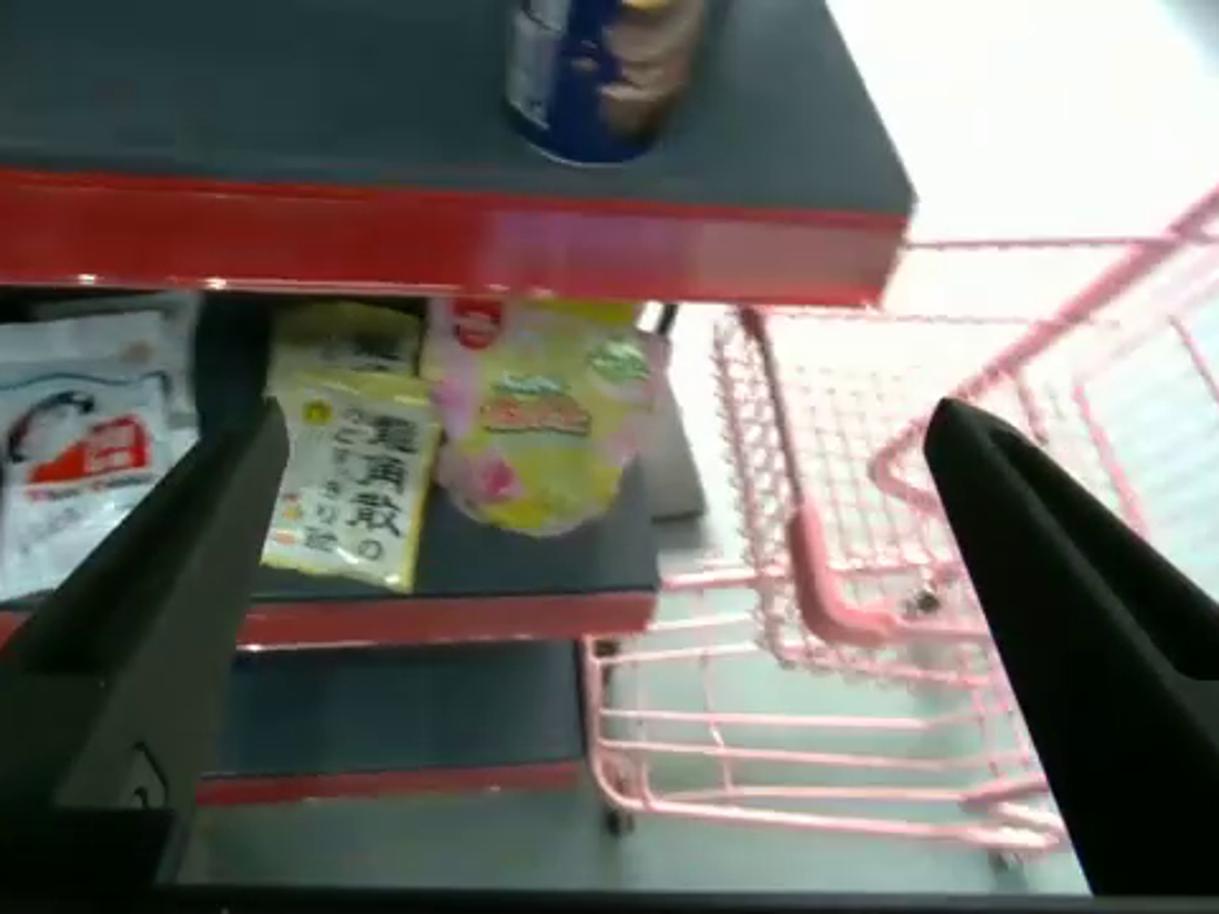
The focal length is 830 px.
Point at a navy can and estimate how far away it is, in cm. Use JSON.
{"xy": [600, 72], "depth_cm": 28.2}
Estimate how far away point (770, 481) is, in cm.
55.2
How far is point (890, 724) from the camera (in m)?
1.181
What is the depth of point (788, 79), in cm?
36.6
